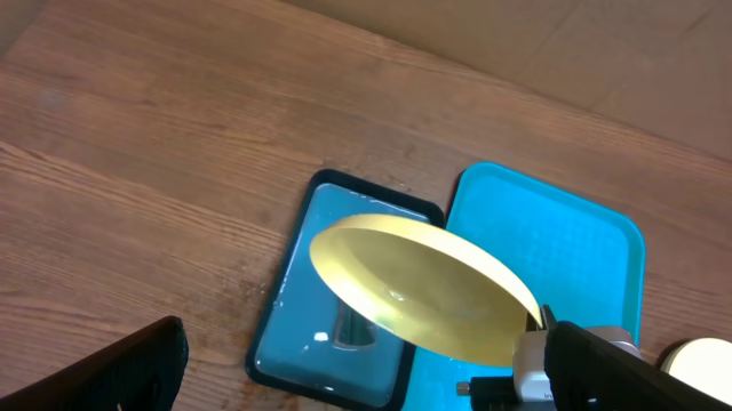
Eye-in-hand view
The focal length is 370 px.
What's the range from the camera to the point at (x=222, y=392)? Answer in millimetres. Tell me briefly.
Estimated at 427mm.
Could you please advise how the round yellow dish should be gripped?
Pinch it gently by the rim
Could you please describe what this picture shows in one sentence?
A yellow dish is held up by a gripper above two blue trays on a brown wooden surface, with black gripper fingers at the lower edges of the view.
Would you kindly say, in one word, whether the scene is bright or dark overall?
Bright
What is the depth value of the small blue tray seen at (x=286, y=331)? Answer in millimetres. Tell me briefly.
About 454mm.
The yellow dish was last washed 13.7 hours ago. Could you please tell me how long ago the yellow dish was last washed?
13.7 hours ago
